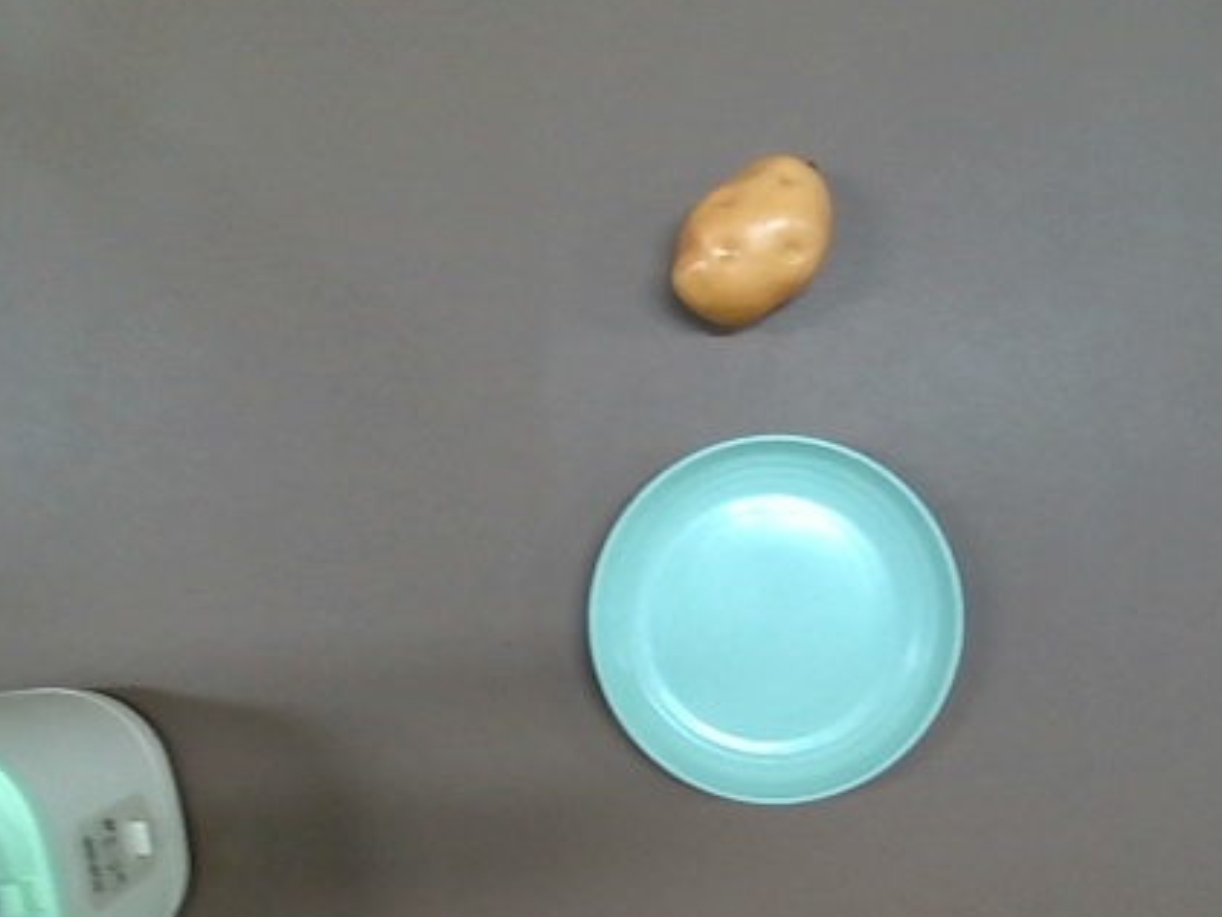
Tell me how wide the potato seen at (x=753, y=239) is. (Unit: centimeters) approximately 6.4 cm
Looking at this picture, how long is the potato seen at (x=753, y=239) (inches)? approximately 3.6 in
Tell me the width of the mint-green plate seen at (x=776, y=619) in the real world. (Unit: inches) approximately 7.9 in
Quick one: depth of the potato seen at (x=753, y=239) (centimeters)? approximately 54.9 cm
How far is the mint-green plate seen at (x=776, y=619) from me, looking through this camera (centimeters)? approximately 61.1 cm
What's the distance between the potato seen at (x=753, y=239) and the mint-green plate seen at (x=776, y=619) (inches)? approximately 7.8 in
